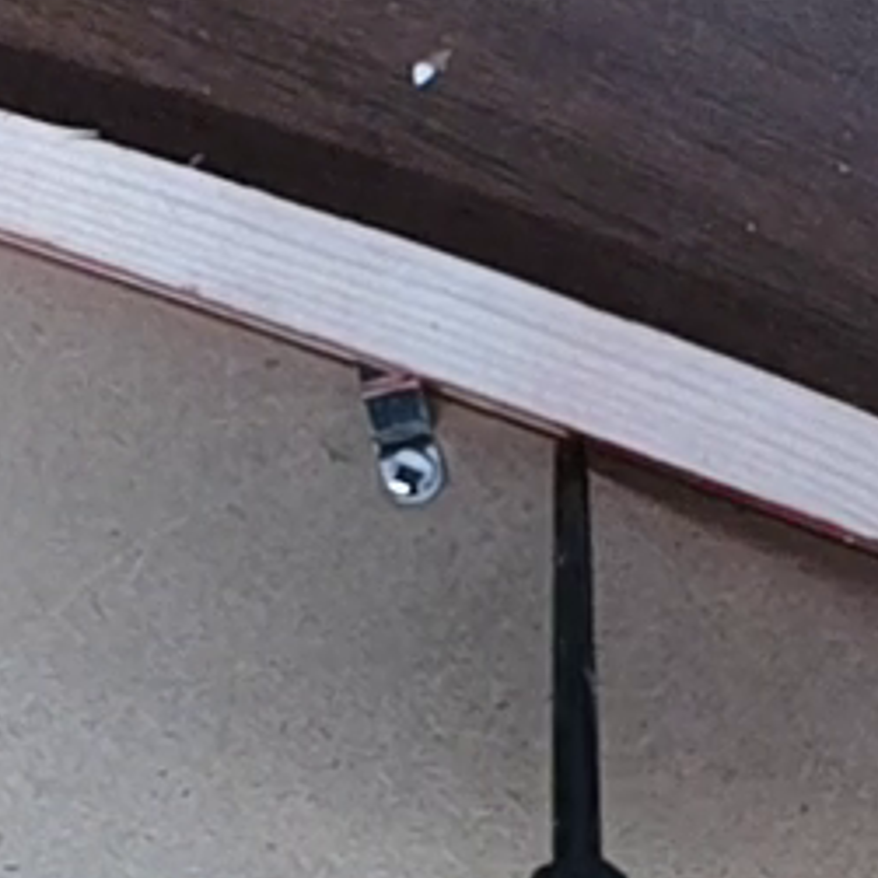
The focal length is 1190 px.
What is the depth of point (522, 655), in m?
0.155
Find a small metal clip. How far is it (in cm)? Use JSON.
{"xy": [400, 411], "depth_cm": 15.4}
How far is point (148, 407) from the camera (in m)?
0.153
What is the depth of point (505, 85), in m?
0.168
